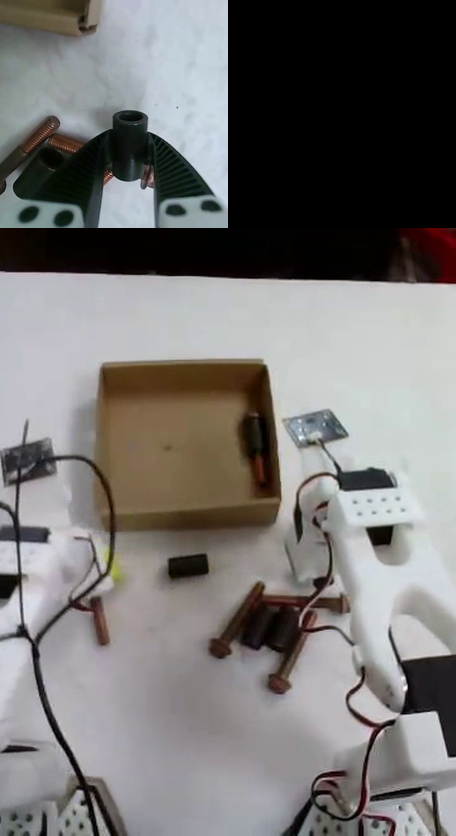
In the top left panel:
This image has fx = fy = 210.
- Sanity check: how long is the black sleeve at (129, 145) really in mm? Digits only.
= 41
- What would you say the width of the black sleeve at (129, 145) is in mm? Digits only.
= 21
